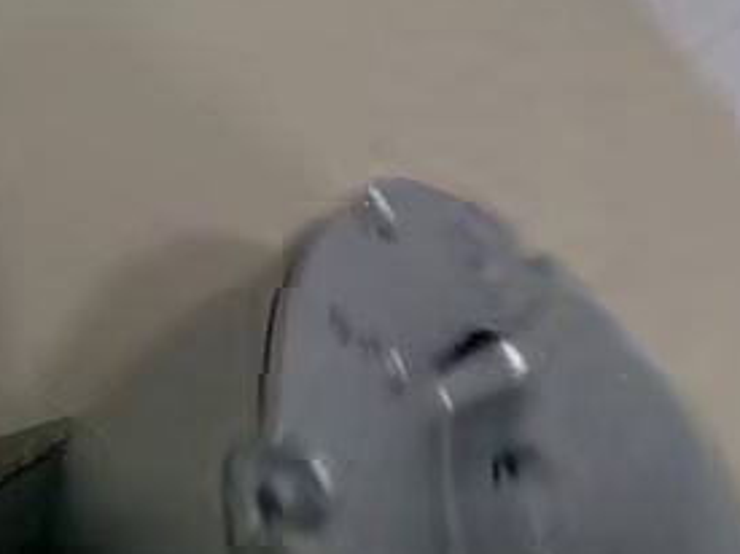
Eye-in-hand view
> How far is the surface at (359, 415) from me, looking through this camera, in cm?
about 7.8 cm
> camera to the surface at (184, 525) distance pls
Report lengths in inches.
about 2.8 in
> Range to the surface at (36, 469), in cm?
about 8.3 cm
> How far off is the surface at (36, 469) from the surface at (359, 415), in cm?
about 2.6 cm
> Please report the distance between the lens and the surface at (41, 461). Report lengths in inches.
about 3.3 in
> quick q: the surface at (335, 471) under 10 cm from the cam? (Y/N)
Y
